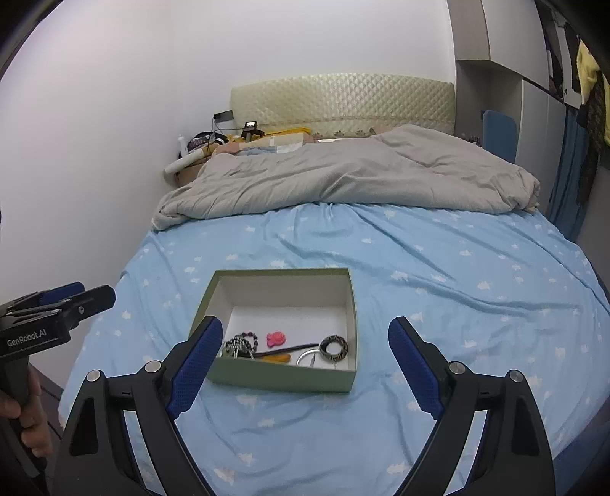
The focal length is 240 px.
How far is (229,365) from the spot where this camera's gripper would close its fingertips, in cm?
21.2

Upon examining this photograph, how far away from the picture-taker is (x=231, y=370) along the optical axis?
0.287 meters

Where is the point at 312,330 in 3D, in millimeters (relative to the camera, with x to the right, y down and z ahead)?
(18, 138, 412)

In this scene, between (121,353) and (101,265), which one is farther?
(101,265)

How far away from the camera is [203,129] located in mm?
1619

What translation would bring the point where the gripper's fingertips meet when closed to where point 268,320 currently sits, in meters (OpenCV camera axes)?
(-0.067, 0.090, 0.308)

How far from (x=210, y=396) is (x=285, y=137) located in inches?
55.56

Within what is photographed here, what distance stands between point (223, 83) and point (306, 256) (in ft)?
5.504

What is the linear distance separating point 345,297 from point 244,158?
100.2 centimetres

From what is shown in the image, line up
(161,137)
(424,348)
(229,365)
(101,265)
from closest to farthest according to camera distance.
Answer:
1. (424,348)
2. (229,365)
3. (101,265)
4. (161,137)

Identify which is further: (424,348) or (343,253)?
(343,253)

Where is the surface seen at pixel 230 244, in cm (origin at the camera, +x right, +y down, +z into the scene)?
(-20.7, -2.9, 64.6)

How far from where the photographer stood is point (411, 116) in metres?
1.377

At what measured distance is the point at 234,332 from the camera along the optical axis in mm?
419

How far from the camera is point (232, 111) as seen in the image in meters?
1.517

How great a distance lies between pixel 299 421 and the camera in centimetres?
28.1

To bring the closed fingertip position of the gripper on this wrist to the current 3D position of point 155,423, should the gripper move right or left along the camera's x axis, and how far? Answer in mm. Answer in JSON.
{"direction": "left", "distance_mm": 44}

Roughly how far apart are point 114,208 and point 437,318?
4.682 ft

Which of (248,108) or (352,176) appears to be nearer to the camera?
(352,176)

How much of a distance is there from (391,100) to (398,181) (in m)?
1.135

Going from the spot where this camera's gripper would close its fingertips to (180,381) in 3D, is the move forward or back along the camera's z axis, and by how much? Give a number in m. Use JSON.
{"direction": "back", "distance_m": 0.062}

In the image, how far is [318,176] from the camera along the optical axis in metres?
0.732

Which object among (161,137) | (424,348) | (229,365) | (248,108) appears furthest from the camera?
(248,108)

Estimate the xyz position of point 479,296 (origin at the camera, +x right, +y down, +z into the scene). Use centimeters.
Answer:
(38.7, 9.2, 40.0)

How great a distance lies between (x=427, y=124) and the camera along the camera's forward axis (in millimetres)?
1387

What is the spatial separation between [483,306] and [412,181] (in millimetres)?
470

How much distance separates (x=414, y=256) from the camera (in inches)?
20.59
